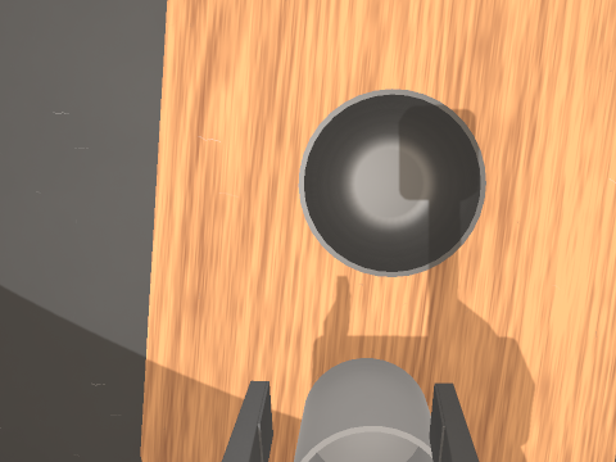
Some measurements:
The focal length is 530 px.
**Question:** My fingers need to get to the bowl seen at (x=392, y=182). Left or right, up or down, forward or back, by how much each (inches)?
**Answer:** 0.9 to the right / 0.1 up / 7.4 forward

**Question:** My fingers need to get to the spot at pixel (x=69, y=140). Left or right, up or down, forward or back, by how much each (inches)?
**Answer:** 6.9 to the left / 1.0 up / 7.9 forward

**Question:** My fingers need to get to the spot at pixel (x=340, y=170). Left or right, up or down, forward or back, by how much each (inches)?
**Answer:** 0.3 to the left / 0.4 up / 7.4 forward

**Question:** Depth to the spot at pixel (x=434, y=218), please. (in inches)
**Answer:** 12.8

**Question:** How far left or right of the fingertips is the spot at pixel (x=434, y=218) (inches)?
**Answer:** 1.9 to the right

